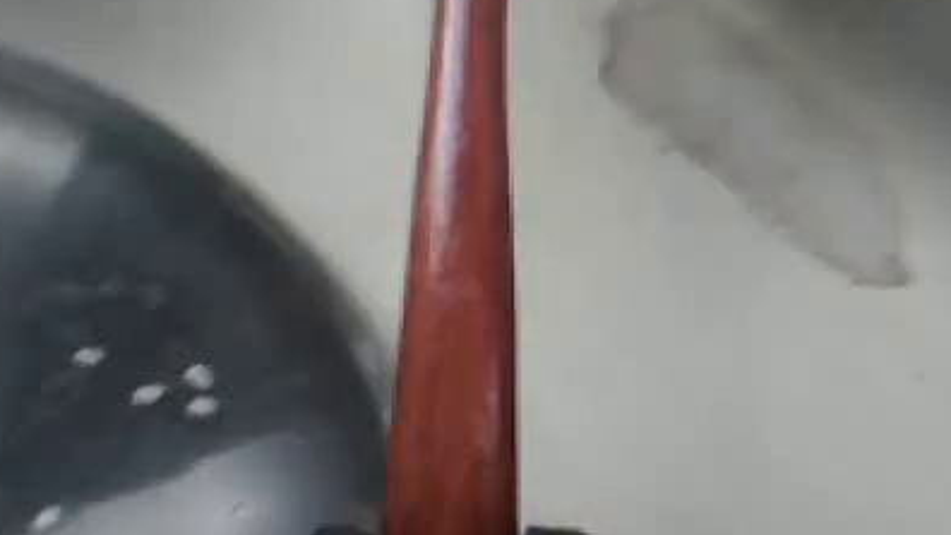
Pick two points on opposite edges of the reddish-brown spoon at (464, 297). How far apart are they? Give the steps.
True size ≈ 1.0 cm
Edges: (408, 296), (513, 299)
Size in the image = √((513 - 408)² + (299 - 296)²) = 105 px
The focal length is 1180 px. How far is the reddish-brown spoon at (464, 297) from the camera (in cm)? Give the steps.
Distance from the camera = focal length · true size / size in the image = 1180 · 1.0 / 105 = 11.2 cm
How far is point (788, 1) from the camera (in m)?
0.248
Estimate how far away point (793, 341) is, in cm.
25.4
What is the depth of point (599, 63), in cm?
23.7
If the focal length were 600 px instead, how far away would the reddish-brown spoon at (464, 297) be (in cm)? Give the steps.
Distance from the camera = focal length · true size / size in the image = 600 · 1.0 / 105 = 5.7 cm
